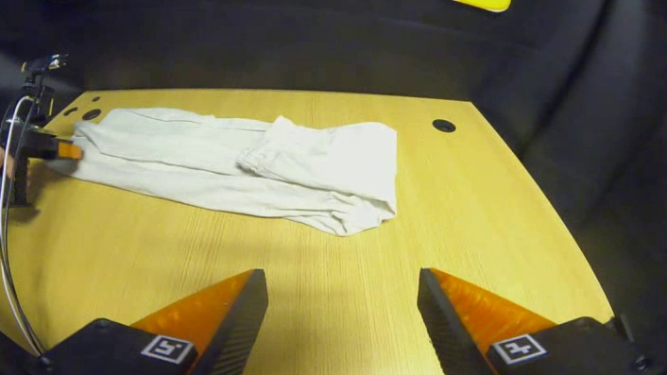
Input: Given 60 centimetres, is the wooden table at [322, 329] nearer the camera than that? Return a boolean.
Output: true
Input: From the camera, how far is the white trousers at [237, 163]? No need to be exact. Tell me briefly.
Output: Looks like 49 centimetres.
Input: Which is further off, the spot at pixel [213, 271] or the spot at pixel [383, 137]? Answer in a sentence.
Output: The spot at pixel [383, 137] is more distant.
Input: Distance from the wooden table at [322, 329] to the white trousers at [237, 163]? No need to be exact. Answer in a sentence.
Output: My estimate is 32 centimetres.
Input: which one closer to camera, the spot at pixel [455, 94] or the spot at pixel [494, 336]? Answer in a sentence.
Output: The nearer one is the spot at pixel [494, 336].
